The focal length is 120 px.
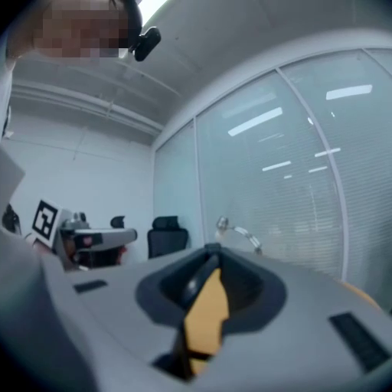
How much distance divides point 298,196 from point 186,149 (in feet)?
4.271

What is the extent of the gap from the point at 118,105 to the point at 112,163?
95.7cm

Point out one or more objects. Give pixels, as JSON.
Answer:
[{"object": "plug", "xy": [192, 283]}]

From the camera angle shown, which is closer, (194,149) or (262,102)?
(262,102)

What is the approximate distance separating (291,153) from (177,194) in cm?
125.3

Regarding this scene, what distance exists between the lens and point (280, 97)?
59.9 centimetres

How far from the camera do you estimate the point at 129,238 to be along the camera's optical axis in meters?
0.181

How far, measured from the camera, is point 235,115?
0.916 metres

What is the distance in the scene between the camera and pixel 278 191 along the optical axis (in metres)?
0.639

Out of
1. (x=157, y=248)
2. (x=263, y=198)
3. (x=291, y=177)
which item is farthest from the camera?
(x=157, y=248)

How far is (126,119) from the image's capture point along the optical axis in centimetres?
166.6

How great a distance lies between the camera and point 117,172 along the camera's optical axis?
182.2 cm

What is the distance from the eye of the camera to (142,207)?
195.6cm

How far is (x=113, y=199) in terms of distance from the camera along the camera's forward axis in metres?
1.706

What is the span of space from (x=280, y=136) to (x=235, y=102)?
2.085 feet

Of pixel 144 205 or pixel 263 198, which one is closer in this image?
pixel 263 198

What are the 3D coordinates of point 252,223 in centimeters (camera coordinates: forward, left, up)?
(75.6, -40.1, -20.0)

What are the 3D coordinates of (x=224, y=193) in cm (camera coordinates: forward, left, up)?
(94.9, -24.2, 2.3)
